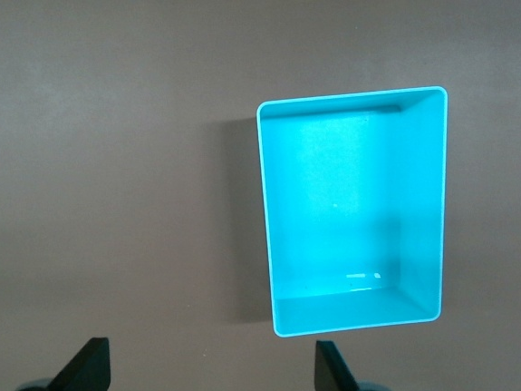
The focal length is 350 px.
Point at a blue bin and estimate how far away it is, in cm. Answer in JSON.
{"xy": [354, 162], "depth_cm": 55.1}
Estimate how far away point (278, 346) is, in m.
0.612
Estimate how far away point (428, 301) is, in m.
0.524
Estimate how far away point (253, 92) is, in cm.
52.5
